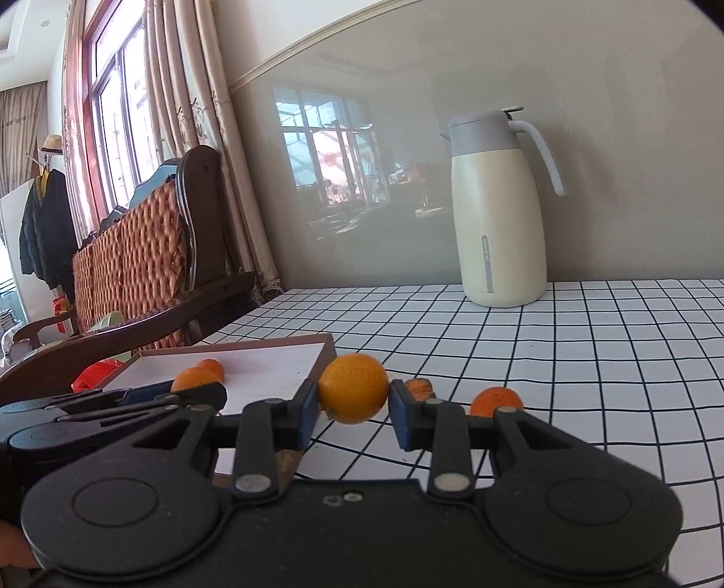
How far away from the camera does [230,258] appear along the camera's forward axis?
2.645 feet

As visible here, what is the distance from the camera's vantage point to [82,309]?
1.42 meters

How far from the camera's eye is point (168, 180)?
28.98 inches

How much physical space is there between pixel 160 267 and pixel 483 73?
0.82m

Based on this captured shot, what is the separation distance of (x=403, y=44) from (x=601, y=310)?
0.55m

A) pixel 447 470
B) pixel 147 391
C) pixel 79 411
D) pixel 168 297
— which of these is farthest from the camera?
pixel 168 297

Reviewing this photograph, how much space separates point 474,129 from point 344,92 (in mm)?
324

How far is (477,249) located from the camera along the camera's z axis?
0.43 meters

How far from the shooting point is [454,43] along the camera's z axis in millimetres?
428

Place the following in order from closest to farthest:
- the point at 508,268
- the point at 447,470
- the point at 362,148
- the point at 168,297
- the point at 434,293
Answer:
1. the point at 447,470
2. the point at 508,268
3. the point at 434,293
4. the point at 362,148
5. the point at 168,297

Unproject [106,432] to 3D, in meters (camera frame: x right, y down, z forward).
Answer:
(-0.098, 0.050, 0.101)

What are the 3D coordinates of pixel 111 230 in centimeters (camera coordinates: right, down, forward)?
(-91.6, -28.8, 101.2)

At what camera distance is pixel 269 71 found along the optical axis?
62.8cm

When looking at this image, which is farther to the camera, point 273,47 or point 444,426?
point 273,47

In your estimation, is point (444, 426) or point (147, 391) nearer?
point (444, 426)

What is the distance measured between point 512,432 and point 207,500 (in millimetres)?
70

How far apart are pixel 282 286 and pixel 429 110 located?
0.55 meters

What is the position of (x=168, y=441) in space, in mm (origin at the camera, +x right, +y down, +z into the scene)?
(-49, 35, 74)

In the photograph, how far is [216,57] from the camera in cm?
62.9

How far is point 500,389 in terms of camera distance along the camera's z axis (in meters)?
0.23

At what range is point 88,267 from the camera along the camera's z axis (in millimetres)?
1281

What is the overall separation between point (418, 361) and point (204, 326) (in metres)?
0.51
